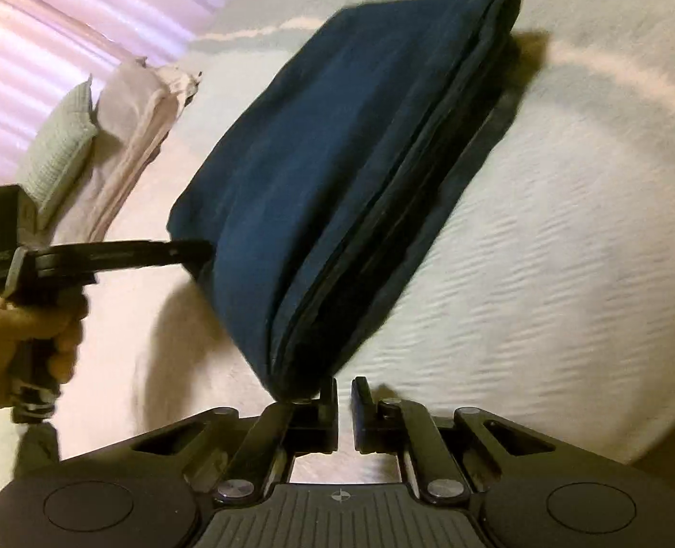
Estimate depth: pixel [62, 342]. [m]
0.191m
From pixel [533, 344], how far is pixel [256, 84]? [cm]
46.6cm
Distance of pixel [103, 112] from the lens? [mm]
650mm
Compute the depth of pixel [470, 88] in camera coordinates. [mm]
166mm
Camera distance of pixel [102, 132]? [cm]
64.7cm
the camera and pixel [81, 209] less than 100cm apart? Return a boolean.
True
